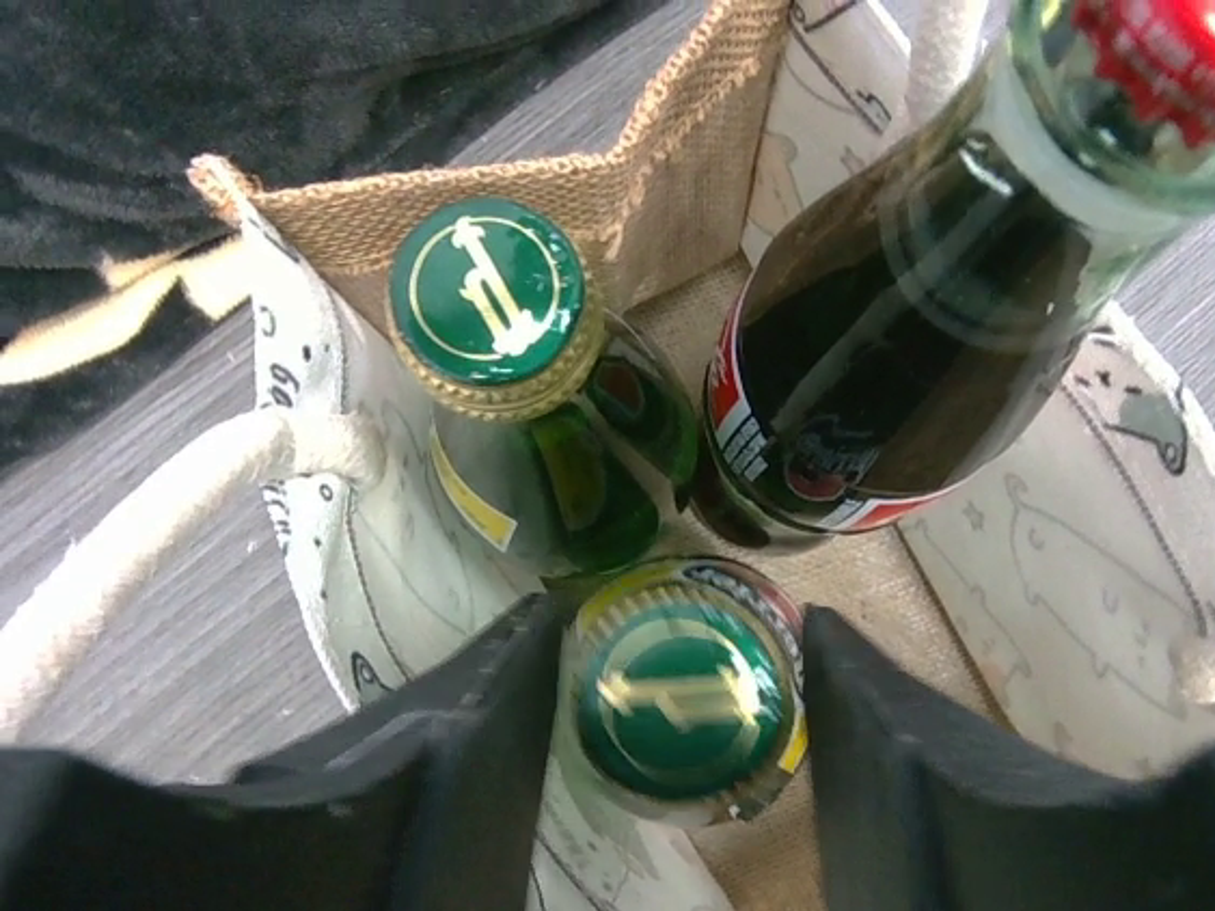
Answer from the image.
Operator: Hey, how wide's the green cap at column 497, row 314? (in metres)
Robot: Best guess: 0.025 metres.
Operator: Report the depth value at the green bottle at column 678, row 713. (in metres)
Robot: Depth: 0.129 metres.
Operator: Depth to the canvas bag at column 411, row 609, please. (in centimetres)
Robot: Somewhere near 16.9 centimetres.
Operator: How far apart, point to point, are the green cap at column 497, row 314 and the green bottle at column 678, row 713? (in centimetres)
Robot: That's roughly 6.4 centimetres.
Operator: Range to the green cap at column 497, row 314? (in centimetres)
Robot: Roughly 10.6 centimetres.
